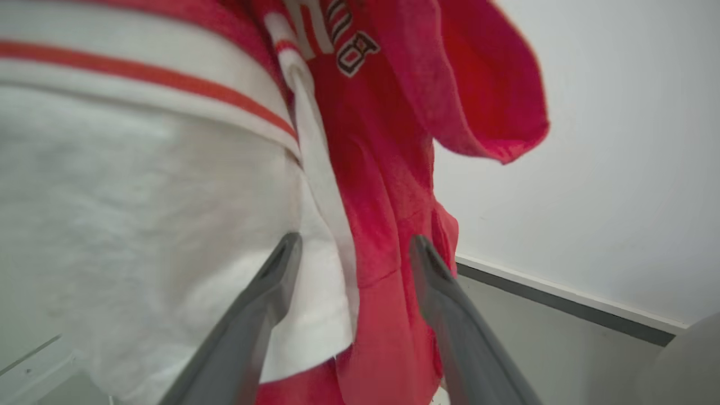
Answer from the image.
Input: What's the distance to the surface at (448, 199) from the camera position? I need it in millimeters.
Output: 695 millimeters.
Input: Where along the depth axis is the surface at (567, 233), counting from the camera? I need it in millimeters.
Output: 564 millimeters.
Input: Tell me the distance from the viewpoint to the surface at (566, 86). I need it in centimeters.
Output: 45.1 centimeters.
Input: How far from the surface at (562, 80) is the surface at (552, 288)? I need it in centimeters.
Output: 44.3 centimeters.
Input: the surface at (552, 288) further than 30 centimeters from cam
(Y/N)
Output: Y.
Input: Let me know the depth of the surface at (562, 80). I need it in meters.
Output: 0.450 meters.
